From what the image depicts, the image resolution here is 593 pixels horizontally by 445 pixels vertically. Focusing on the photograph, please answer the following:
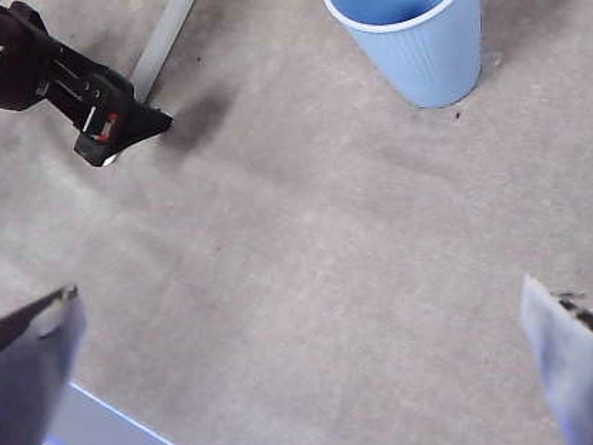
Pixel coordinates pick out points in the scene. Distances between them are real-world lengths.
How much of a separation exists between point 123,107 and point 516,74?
246 millimetres

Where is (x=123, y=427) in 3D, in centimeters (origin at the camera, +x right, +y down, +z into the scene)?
(-11.0, 13.0, 42.3)

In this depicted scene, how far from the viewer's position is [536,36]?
0.39m

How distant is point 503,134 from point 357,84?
10.7 cm

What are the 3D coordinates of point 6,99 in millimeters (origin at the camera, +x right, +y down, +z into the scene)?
(-176, -75, 391)

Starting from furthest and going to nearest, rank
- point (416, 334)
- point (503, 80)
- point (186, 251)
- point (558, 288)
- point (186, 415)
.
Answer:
point (186, 251) > point (503, 80) > point (416, 334) > point (558, 288) > point (186, 415)

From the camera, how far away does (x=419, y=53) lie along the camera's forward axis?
0.33 m

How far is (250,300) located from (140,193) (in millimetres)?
129

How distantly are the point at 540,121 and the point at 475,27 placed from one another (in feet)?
0.24

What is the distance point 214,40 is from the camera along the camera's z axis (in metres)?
0.50

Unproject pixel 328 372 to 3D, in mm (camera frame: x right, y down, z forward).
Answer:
(19, 87, 377)

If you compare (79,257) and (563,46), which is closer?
(563,46)

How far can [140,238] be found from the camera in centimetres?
46.5

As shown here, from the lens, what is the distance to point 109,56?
21.18 inches

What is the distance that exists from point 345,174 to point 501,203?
10.0cm

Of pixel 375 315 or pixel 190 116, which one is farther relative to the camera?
pixel 190 116

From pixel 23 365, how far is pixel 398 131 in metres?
0.34

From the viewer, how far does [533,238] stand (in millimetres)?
357

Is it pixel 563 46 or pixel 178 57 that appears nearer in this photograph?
pixel 563 46

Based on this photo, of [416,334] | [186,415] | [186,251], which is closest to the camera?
[186,415]

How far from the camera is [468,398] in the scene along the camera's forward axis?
346 mm

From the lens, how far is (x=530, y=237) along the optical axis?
35.8 centimetres

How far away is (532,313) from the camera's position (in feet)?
0.38
